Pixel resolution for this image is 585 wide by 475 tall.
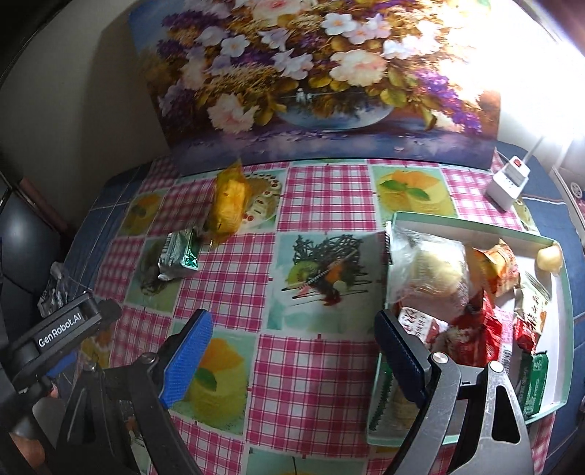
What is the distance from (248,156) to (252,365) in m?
0.32

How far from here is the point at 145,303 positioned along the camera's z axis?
270 mm

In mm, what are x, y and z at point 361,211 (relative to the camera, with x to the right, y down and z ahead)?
(87, -50, 269)

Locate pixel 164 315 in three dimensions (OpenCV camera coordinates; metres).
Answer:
(-0.168, 0.085, 0.255)

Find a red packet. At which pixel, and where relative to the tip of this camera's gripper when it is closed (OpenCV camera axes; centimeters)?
[475,329], offset (12.8, 1.8, -1.8)

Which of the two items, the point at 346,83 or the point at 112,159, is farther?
the point at 112,159

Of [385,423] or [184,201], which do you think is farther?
[184,201]

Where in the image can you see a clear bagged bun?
(428, 266)

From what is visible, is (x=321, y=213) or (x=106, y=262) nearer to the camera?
(x=321, y=213)

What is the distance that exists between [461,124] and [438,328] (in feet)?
0.97

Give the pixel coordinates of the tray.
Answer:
[563,329]

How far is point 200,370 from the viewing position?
0.21 meters

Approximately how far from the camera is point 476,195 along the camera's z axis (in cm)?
24.1

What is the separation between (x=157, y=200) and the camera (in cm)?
38.4

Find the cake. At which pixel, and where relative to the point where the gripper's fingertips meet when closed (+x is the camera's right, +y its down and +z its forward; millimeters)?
(229,199), offset (-79, -101, 138)

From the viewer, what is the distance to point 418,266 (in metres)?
0.18

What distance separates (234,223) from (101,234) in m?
0.41

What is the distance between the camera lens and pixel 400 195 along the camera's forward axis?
0.27m

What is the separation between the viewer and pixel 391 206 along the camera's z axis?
263mm

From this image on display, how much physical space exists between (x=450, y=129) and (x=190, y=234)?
1.341ft

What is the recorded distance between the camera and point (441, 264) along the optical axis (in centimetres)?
16.9
